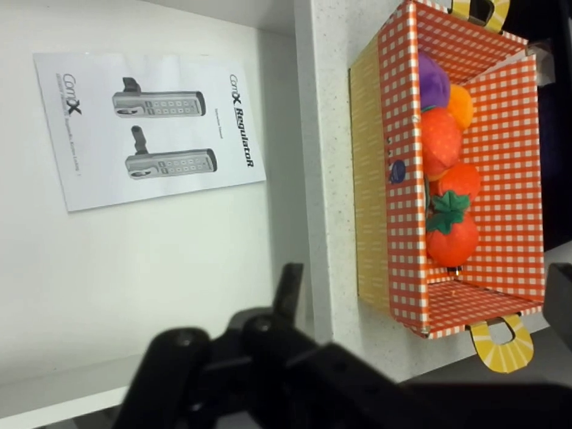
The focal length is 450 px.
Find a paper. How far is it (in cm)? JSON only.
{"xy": [152, 125], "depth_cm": 45.7}
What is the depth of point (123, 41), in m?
0.45
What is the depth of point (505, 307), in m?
0.40
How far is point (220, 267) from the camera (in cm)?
49.2
